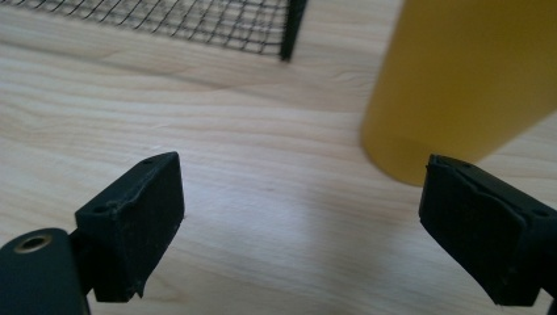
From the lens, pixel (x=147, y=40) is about 20 cm away.
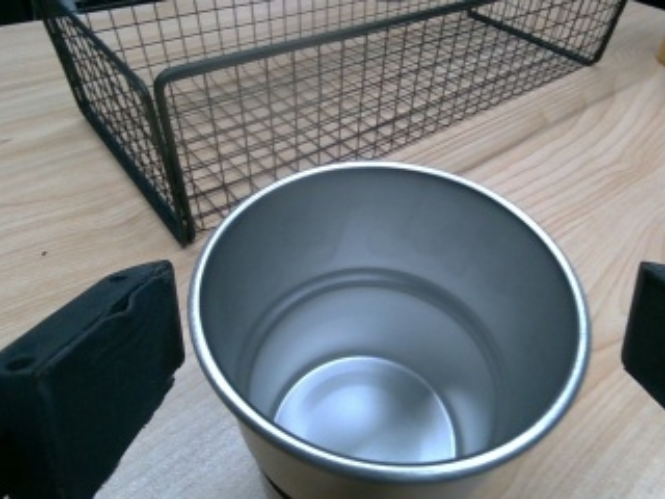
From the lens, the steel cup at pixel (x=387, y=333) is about 16 cm away.
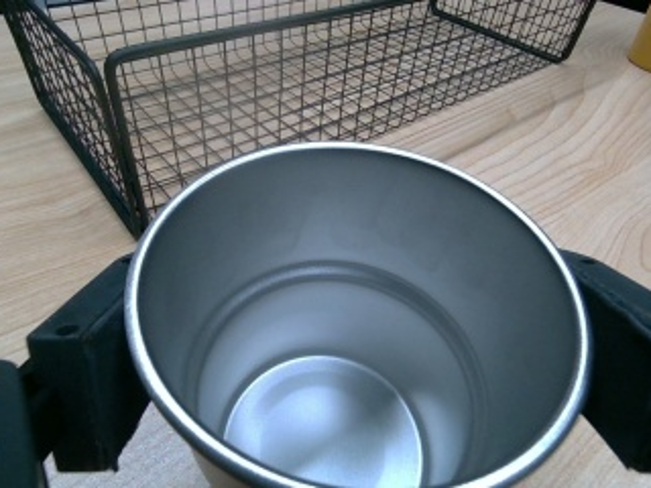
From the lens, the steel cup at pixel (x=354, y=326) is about 13 cm away.
